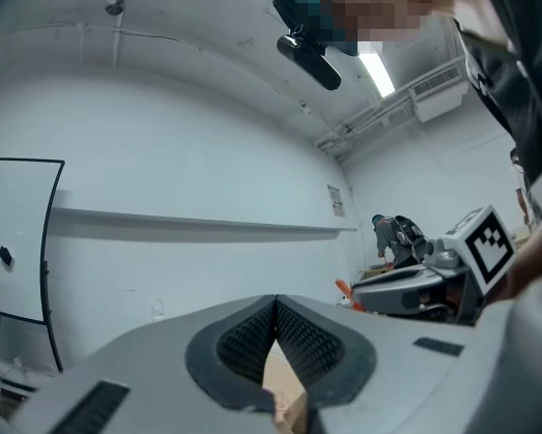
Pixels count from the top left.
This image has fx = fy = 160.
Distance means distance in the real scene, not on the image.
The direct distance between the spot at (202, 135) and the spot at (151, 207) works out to 796 millimetres.
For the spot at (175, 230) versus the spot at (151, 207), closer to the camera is the spot at (151, 207).
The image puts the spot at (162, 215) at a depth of 910 millimetres.
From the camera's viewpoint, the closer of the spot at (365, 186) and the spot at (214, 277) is the spot at (214, 277).
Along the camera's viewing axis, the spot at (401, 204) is 2072 millimetres out.
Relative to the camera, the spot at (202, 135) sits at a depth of 1259 millimetres.
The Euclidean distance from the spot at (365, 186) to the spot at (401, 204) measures 715 millimetres.
